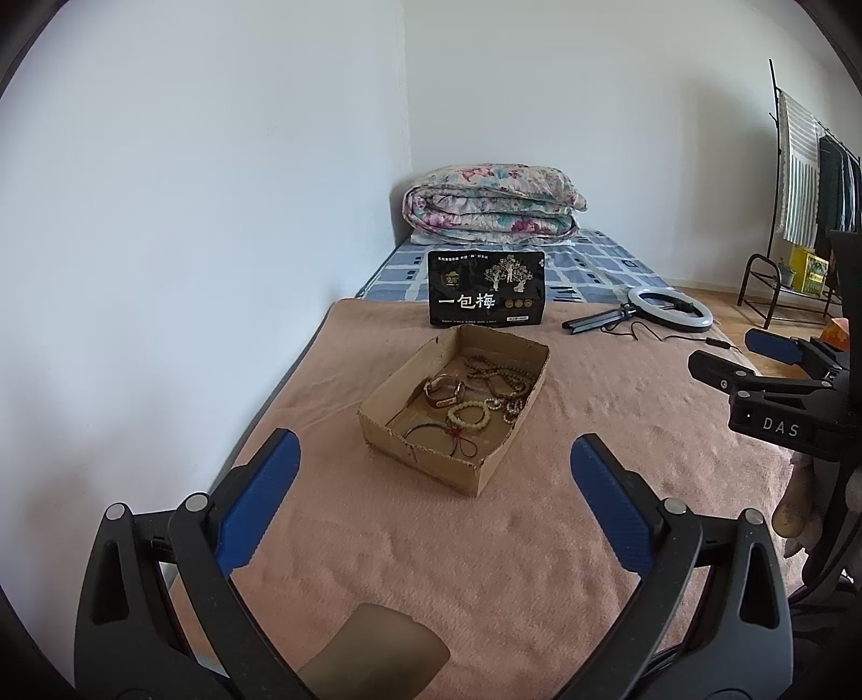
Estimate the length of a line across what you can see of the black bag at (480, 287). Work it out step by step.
Actual size ≈ 23.2 cm
Edges: (429, 288), (545, 287)
Size in pixels = √((545 - 429)² + (288 - 287)²) = 116 px
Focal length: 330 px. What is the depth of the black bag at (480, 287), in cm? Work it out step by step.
Depth = focal length × actual size / size in pixels = 330 × 23.2 / 116 = 66.0 cm
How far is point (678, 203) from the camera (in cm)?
143.0
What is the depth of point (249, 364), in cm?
45.3
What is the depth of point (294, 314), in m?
0.586
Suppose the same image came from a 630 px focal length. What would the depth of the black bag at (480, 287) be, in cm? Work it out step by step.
Depth = focal length × actual size / size in pixels = 630 × 23.2 / 116 = 126.0 cm
